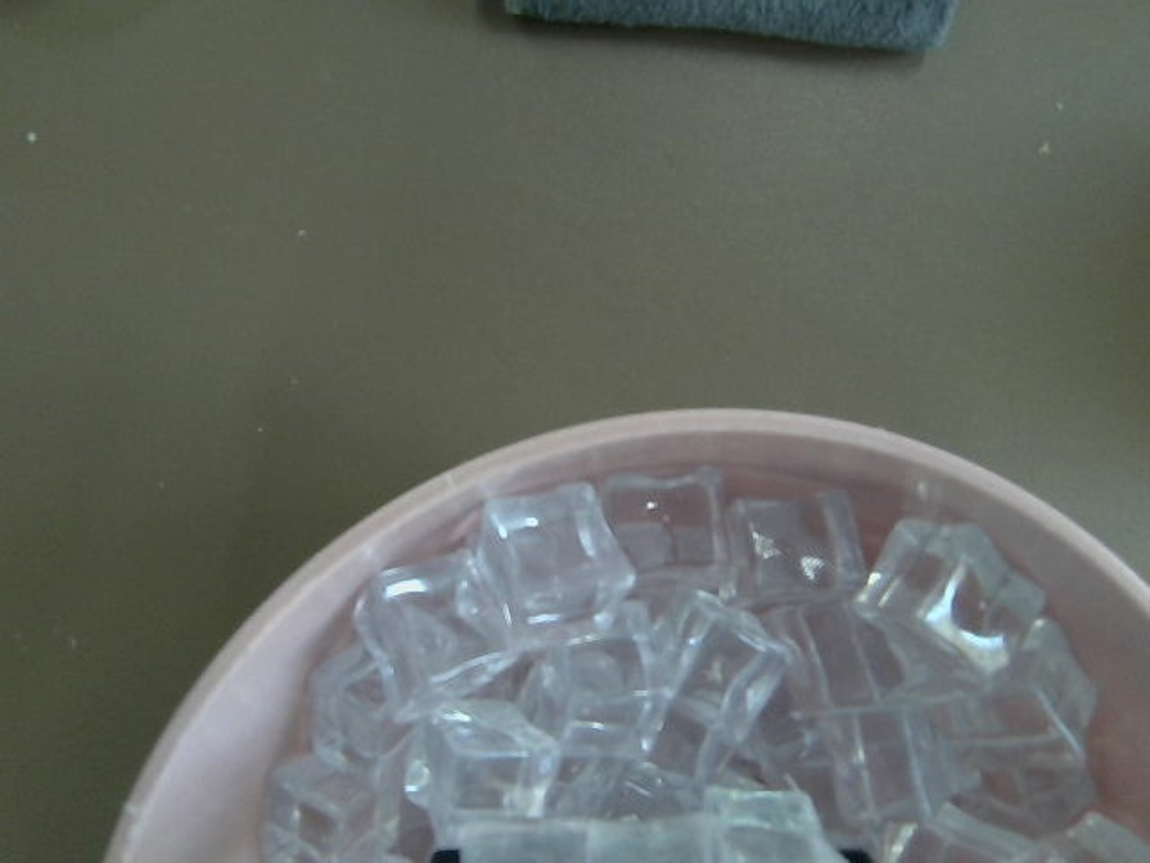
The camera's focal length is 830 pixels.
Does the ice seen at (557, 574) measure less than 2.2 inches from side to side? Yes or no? Yes.
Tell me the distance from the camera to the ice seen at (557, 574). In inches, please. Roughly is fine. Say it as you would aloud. Six inches.
